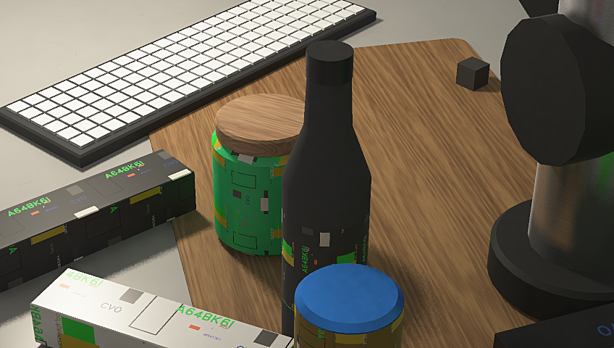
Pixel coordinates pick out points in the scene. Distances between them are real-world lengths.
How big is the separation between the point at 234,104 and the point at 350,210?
0.199 meters

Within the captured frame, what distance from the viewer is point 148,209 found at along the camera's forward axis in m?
0.929

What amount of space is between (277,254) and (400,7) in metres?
0.523

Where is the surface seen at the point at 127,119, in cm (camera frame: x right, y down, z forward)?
(-17.0, -5.2, 106.8)

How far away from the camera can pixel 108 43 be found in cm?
124.5

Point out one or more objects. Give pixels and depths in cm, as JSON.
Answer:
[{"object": "jar", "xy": [253, 169], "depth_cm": 86.0}, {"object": "keyboard", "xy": [175, 75], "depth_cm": 114.6}]

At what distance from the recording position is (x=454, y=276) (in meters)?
0.891

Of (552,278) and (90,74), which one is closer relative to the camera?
(552,278)

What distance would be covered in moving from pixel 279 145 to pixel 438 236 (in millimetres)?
170

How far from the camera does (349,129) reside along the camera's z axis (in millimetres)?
726

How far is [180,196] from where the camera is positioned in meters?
0.947

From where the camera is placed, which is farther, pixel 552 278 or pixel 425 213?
pixel 425 213

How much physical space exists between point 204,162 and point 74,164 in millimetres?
118

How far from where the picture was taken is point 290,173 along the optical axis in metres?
0.740

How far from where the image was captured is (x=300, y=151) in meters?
0.732

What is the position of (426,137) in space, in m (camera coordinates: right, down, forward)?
(0.114, -0.035, 1.075)

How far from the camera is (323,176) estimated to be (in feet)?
2.382
